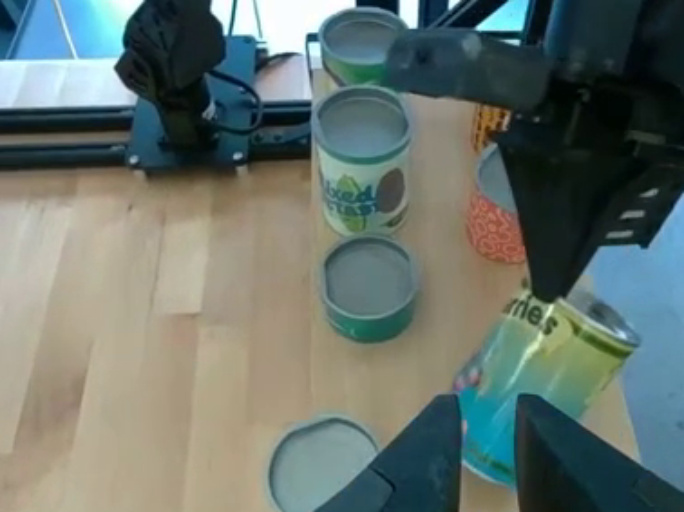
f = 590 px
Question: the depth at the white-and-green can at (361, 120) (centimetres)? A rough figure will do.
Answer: Roughly 37 centimetres from the viewpoint.

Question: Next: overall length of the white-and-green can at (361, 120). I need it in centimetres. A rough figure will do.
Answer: I make the white-and-green can at (361, 120) about 10 centimetres.

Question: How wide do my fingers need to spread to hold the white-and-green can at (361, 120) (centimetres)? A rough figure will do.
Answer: My estimate is 6 centimetres.

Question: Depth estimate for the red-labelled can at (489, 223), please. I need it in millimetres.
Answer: 398 millimetres or so.

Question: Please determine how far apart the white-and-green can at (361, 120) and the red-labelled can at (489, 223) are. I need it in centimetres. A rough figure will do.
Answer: It comes to 11 centimetres.

